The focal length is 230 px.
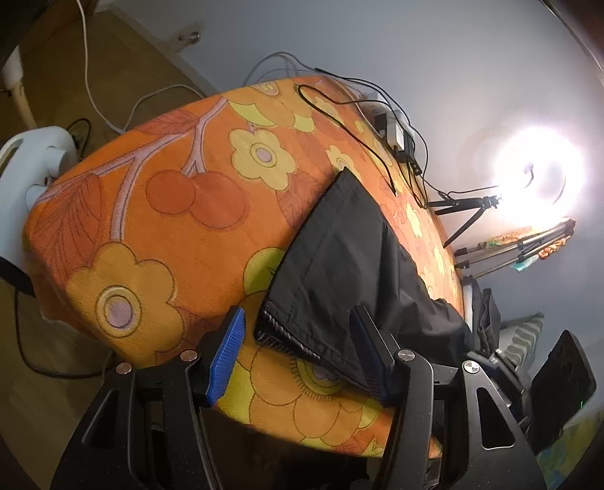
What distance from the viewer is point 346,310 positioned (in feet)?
0.552

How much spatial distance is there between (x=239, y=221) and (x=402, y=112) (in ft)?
1.529

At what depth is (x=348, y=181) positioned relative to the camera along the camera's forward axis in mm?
239

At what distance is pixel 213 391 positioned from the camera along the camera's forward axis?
64 millimetres

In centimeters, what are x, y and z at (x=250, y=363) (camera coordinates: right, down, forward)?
(-2.6, 6.2, 11.6)

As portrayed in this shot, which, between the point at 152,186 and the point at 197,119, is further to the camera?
the point at 197,119

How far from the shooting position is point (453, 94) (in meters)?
0.365

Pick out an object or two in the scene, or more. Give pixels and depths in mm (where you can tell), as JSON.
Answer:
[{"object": "orange flowered table cover", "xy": [159, 211], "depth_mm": 111}, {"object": "white appliance", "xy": [34, 162]}, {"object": "bright lamp", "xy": [536, 170]}, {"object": "power strip", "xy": [393, 132], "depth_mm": 411}]

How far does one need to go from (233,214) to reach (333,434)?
17.3 cm

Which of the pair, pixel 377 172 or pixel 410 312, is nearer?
pixel 410 312

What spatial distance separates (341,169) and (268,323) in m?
0.203

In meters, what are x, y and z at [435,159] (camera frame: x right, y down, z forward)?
(0.370, -0.246, 0.509)

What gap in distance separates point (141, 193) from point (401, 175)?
47.9 centimetres

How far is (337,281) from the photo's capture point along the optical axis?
0.172 metres

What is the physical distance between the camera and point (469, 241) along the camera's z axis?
2.035 feet

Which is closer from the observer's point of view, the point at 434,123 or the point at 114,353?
the point at 114,353

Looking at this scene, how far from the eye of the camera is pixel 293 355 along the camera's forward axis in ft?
0.435

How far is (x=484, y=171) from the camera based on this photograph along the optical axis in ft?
1.485
